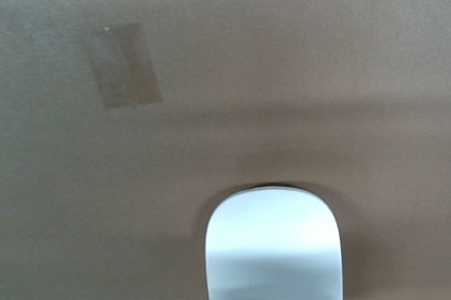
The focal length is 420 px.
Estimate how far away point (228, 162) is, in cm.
17.4
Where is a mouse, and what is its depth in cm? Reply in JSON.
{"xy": [271, 239], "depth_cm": 17.7}
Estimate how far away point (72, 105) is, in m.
0.16
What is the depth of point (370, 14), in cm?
15.1
